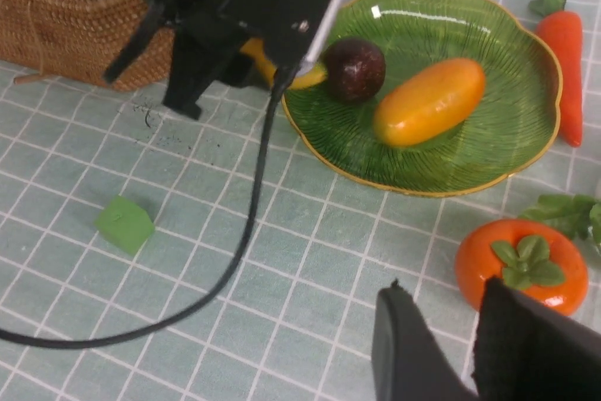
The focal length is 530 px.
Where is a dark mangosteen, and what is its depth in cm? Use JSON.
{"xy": [354, 69], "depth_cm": 49.7}
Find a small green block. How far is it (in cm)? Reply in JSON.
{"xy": [124, 223], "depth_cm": 47.4}
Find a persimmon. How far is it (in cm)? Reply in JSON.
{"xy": [521, 265], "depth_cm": 38.9}
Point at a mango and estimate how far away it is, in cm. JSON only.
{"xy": [427, 101], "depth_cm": 46.1}
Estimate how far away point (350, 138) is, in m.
0.53
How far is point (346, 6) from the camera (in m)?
0.56
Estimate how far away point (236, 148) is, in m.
0.54
